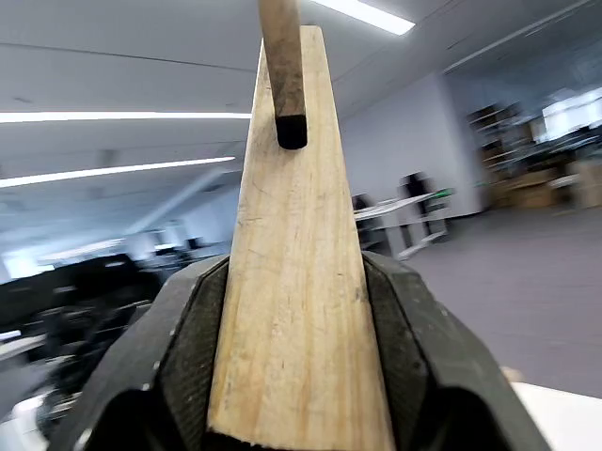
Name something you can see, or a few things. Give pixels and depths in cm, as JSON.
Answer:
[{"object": "crossbar stub", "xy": [281, 56], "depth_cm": 9.5}]

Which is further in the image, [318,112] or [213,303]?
[318,112]

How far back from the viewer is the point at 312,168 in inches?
4.10

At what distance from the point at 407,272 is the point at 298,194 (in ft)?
0.147

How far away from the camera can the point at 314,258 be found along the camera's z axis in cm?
8.5

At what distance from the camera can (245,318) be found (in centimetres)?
7.7

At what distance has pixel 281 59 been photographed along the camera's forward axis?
0.096 metres

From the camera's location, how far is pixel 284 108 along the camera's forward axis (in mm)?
101

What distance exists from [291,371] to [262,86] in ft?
0.408

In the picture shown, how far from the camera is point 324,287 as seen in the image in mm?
80

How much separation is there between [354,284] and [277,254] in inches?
0.97

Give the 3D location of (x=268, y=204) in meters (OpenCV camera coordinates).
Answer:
(-0.010, -0.013, 0.097)

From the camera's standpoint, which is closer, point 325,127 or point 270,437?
point 270,437

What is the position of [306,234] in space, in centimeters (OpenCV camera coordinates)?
(0.2, -0.3, 9.0)

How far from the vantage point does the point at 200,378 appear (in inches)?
2.53

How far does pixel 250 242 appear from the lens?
9.0cm

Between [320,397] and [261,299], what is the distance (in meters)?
0.029
